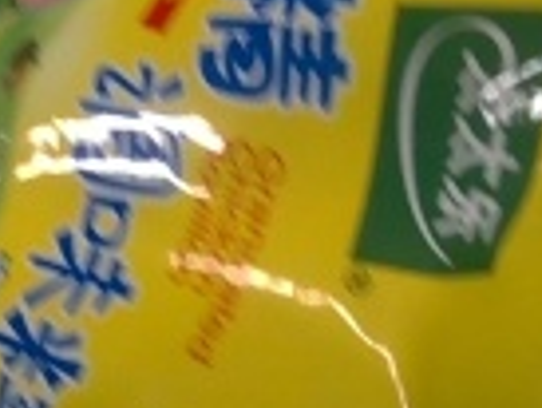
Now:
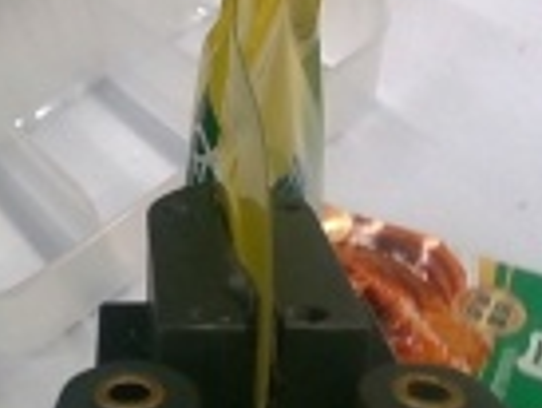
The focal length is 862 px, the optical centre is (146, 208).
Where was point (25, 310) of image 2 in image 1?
out of view
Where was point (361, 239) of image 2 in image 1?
out of view
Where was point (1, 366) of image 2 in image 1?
out of view
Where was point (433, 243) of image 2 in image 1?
out of view
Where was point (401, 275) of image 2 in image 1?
out of view
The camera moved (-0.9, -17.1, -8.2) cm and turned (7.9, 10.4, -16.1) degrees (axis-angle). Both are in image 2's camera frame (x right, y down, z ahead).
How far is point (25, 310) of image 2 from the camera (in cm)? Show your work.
In image 1: out of view, so can't triangulate
Depth by eye: about 32.5 cm
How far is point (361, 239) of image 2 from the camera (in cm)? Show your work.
In image 1: out of view, so can't triangulate
Depth by eye: about 35.1 cm
